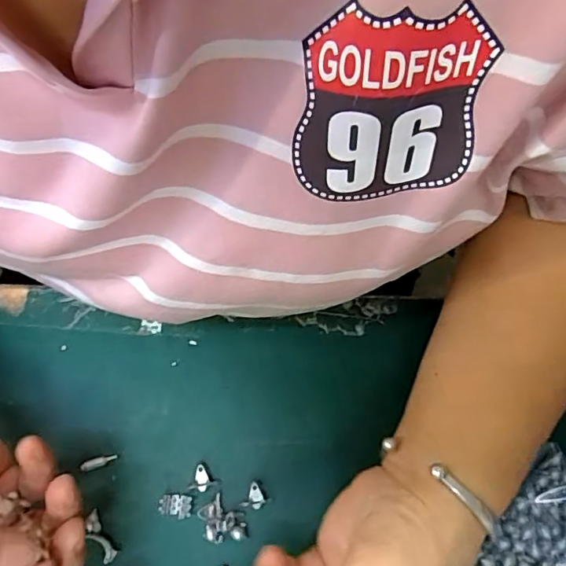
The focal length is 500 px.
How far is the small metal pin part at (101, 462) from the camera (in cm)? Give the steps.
Endpoints: (79, 468), (118, 456)
Real size ≈ 2.3 cm
Size in the image = √((118 - 79)² + (468 - 456)²) = 41 px
Distance from the camera = focal length · real size / size in the image = 500 · 2.3 / 41 = 28.0 cm
